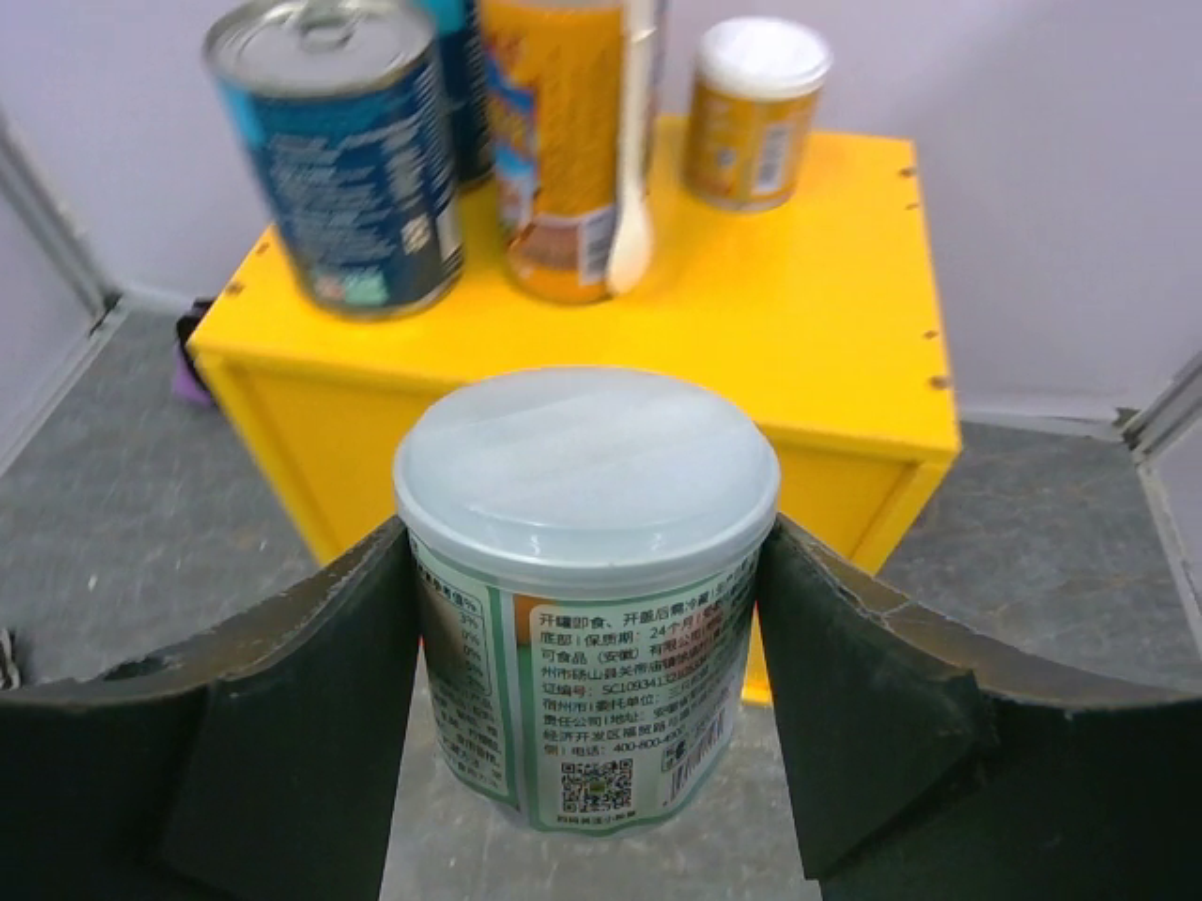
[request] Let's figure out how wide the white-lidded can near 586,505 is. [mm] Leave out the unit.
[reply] 56
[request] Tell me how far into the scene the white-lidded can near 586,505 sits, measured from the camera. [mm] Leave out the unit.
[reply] 111
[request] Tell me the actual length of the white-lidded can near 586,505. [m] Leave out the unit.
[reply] 0.088
